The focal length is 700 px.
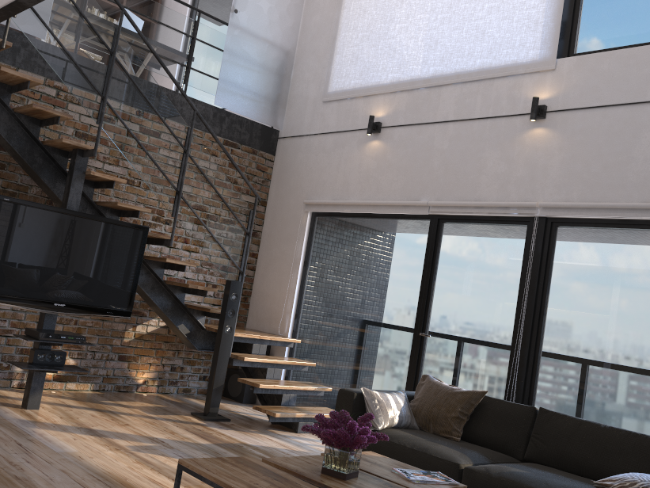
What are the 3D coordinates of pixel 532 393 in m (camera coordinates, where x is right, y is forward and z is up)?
(1.53, 5.22, -1.10)

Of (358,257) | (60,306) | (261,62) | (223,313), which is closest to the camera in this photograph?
(60,306)

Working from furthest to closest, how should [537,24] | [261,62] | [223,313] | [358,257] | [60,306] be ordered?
[261,62] > [358,257] > [223,313] > [537,24] > [60,306]

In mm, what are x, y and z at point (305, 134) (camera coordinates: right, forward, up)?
(-212, 7492, 1173)

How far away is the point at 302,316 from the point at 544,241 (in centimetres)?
271

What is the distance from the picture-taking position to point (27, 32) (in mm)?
4928

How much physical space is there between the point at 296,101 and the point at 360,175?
1433 mm

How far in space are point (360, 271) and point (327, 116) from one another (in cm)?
174

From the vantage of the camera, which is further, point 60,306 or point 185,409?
point 185,409

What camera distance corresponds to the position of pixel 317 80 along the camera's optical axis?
7.50 meters

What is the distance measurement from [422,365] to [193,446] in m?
2.08

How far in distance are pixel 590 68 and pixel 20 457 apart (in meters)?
4.67

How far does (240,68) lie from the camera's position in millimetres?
7326

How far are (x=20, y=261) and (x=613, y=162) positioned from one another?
429cm

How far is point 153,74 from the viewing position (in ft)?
33.3

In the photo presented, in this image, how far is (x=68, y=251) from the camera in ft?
17.2

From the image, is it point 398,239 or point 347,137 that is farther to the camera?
point 347,137

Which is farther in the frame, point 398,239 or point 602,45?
point 398,239

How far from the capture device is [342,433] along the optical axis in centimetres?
320

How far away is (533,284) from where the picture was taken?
5330 mm

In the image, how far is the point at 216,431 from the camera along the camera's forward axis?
18.3 ft

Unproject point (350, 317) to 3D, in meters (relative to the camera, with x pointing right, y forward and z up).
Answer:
(0.24, 6.65, -0.69)

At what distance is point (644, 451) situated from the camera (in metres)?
4.06
